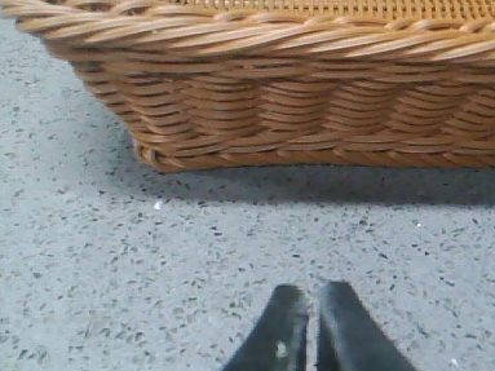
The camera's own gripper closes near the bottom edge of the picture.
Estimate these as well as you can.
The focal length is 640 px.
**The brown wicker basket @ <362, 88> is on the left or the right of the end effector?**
Right.

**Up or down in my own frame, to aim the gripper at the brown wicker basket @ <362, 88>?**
Up.

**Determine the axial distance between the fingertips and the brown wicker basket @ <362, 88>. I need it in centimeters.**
About 9.0 centimeters.

